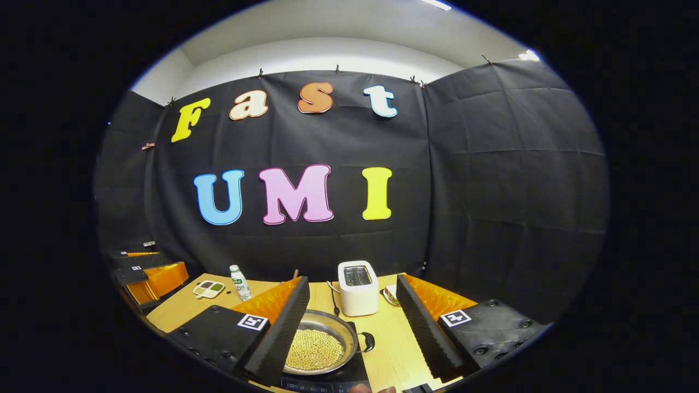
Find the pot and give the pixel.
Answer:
[319, 344]

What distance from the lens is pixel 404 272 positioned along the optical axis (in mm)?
1013

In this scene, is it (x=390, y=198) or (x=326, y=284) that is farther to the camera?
(x=390, y=198)

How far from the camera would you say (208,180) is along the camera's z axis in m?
0.75

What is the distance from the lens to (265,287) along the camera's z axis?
26.72 inches

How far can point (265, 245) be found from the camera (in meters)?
0.85

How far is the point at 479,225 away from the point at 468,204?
0.15 m

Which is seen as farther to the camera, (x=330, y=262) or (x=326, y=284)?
(x=330, y=262)

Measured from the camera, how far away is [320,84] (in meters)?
0.92

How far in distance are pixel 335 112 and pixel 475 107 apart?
2.844ft

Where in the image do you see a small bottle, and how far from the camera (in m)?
(240,283), 0.525 m

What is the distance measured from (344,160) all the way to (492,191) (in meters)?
0.82

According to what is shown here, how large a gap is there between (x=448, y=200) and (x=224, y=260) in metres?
1.41

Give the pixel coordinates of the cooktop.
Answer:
[327,383]

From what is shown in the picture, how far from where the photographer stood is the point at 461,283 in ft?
2.53

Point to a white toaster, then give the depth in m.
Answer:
[357,286], 0.487 m

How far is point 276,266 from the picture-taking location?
2.831 feet

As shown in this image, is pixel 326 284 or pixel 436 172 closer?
pixel 326 284

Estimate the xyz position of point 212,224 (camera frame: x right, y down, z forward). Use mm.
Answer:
(-790, 156, 765)

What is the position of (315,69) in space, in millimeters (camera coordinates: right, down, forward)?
(-260, -1097, 921)

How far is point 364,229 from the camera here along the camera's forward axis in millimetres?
954
